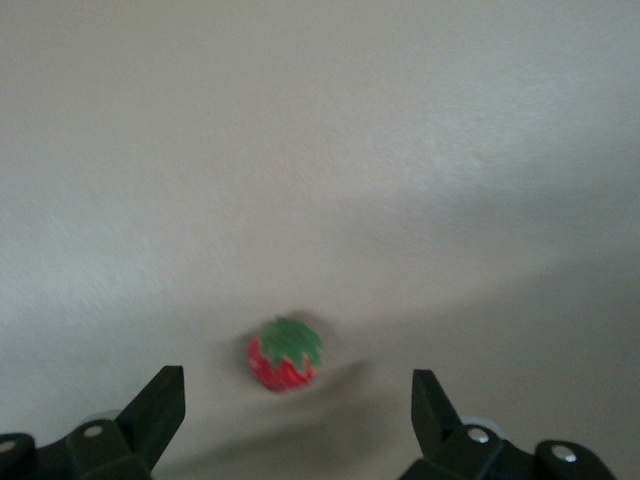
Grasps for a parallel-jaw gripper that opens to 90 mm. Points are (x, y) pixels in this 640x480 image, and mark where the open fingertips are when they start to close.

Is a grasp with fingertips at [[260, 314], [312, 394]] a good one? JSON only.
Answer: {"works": true}

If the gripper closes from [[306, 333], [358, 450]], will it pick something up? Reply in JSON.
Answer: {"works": false, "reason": "finger_hits_object"}

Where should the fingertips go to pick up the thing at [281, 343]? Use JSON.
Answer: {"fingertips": [[229, 342], [342, 363]]}

